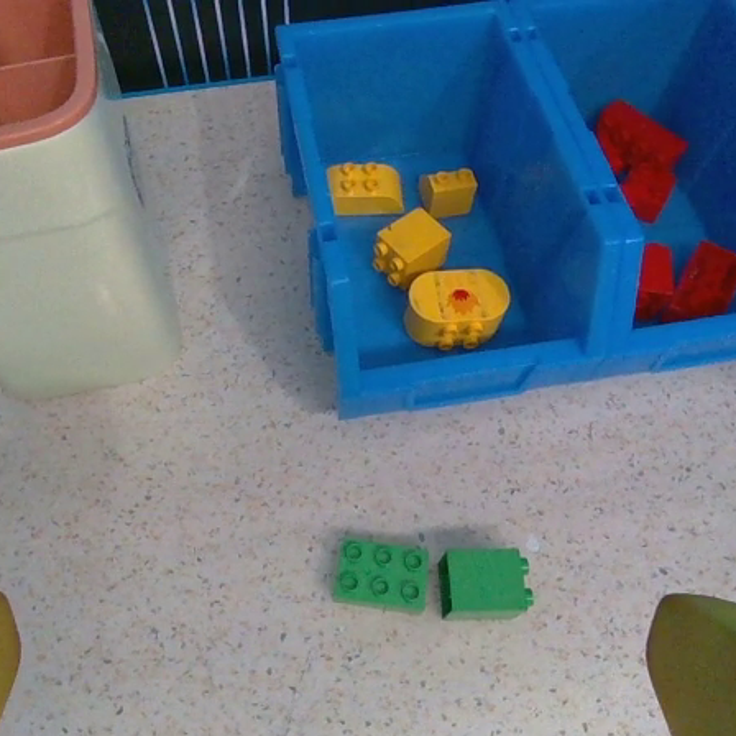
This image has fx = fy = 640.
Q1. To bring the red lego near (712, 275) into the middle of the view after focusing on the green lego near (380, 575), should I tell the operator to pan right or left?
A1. right

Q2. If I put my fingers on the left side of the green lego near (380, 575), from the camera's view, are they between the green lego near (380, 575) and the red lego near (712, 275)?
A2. no

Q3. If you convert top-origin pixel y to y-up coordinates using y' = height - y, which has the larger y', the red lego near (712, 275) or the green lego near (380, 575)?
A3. the red lego

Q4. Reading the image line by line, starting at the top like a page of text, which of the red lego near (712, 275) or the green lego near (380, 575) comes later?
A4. the green lego

